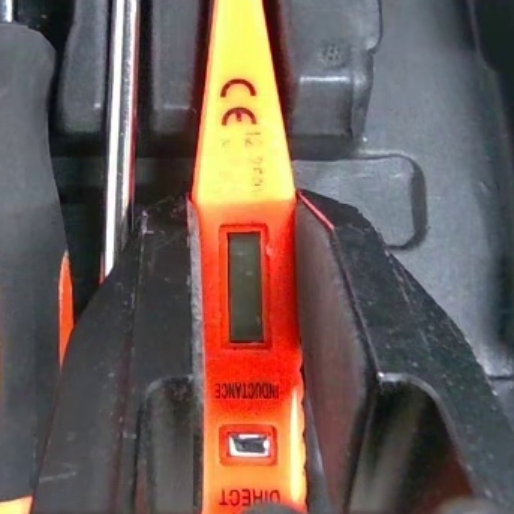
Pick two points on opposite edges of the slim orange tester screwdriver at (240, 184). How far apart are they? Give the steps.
Actual span ~ 1.6 cm
Endpoints: (193, 186), (292, 183)
Span in the image = sqrt((292 - 193)**2 + (186 - 183)**2) = 99 px
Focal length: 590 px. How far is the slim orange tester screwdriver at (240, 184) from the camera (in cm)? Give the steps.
Distance from the camera = focal length * actual span / span in the image = 590 * 1.6 / 99 = 9.5 cm
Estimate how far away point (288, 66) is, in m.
0.101
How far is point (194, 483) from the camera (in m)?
0.061
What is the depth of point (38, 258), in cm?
9.2
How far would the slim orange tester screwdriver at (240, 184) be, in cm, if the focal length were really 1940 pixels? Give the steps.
Distance from the camera = focal length * actual span / span in the image = 1940 * 1.6 / 99 = 31.4 cm
